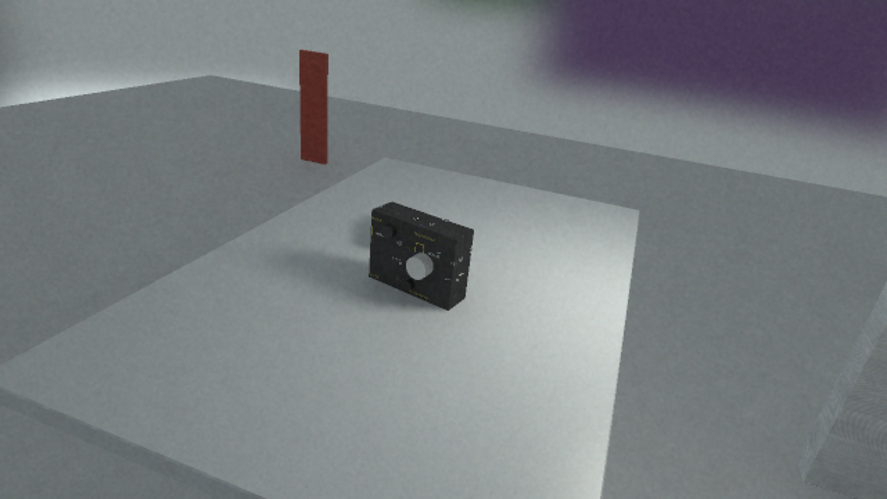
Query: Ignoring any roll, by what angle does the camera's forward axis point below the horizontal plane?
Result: 26°
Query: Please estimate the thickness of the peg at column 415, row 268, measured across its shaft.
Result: 3.8 centimetres
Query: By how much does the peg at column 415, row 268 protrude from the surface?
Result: 2.2 centimetres
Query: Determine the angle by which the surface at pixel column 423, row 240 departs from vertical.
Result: 0°
